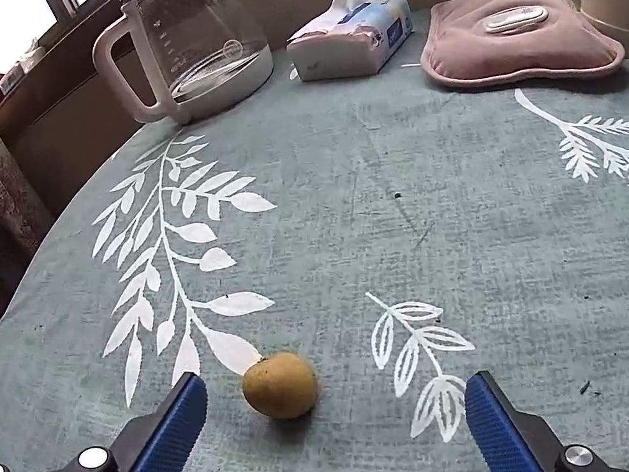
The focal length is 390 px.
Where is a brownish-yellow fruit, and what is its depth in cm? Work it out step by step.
Pixel: (281, 387)
Opposite edges: (266, 358), (296, 417)
Apparent size = √((296 − 266)² + (417 − 358)²) = 66 px
Real size ≈ 2.5 cm
Depth = focal length × real size ÷ apparent size = 390 × 2.5 ÷ 66 = 14.8 cm
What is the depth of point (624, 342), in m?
0.119
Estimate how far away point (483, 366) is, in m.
0.137
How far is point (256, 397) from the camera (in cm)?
14.2
